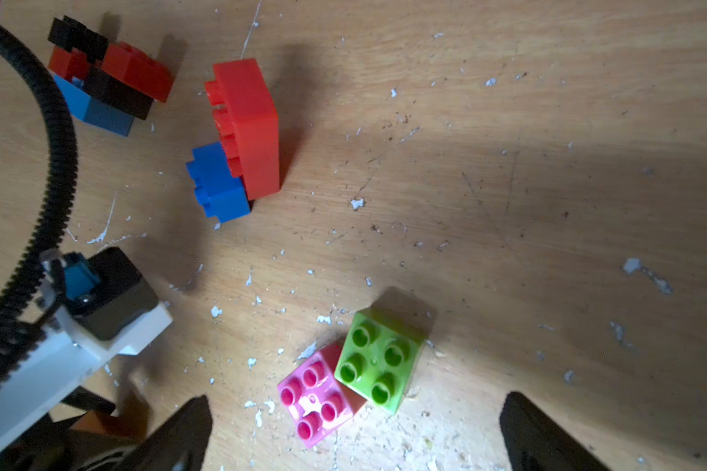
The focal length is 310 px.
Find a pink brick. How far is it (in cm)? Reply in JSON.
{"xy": [320, 402], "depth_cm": 14.4}
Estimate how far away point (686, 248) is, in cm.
11.0
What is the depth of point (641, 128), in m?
0.118
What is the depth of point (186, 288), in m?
0.213
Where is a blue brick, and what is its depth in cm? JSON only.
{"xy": [220, 191], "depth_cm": 16.4}
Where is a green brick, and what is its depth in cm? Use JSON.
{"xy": [383, 345], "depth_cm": 13.2}
